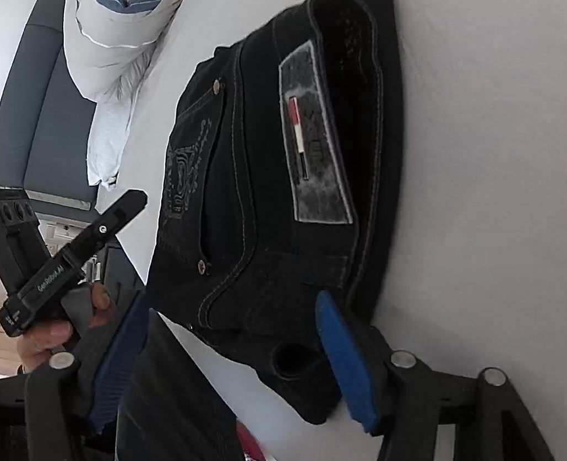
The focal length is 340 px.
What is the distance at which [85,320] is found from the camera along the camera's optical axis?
24.0cm

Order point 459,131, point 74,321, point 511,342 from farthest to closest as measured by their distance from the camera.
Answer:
1. point 74,321
2. point 459,131
3. point 511,342

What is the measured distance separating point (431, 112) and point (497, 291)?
7.3 cm

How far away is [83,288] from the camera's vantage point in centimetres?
25.3

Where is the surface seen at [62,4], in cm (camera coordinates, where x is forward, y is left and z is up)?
(127.4, 116.5, 123.5)

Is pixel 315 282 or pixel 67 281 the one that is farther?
pixel 67 281

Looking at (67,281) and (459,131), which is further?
(67,281)

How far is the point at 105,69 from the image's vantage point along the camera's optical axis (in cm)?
85.1

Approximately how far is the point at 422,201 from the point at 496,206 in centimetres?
3.1

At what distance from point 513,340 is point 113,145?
129.5cm

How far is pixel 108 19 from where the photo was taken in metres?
0.663

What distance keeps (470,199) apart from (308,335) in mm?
81

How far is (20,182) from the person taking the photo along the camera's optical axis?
1.311m

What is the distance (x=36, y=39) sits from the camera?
125.9cm

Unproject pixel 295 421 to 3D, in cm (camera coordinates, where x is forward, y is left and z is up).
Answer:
(15.1, -0.9, -9.4)

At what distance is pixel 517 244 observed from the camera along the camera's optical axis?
85 millimetres

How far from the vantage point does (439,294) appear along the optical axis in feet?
0.350

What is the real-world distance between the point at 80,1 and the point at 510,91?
1.055 m

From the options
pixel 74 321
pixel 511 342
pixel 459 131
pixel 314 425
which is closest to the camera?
pixel 511 342

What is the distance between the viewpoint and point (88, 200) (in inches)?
57.87

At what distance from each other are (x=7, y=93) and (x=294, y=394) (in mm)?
1941

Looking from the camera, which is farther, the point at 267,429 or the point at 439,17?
the point at 267,429

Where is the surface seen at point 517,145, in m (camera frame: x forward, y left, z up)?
(0.092, -0.079, 0.026)
